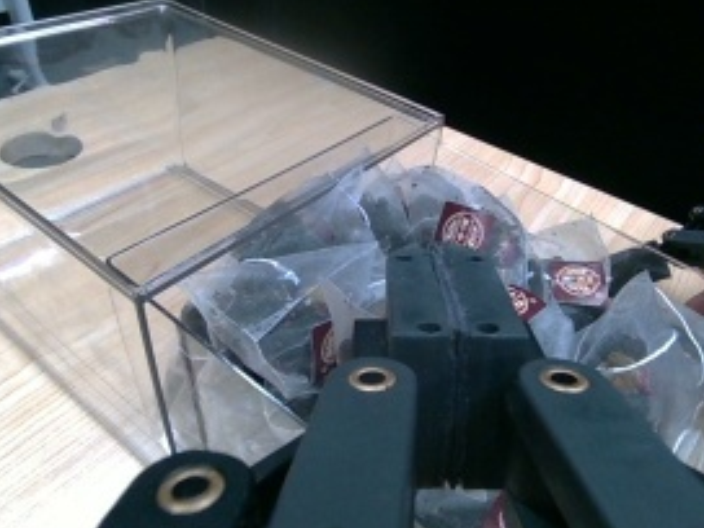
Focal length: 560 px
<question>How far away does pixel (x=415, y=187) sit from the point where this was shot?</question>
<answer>approx. 21.5 centimeters</answer>
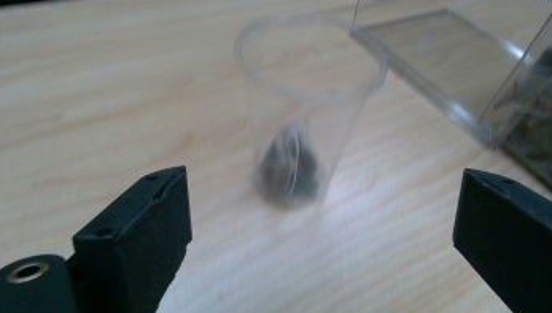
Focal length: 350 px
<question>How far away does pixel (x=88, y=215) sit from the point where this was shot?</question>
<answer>approx. 19.7 centimeters</answer>
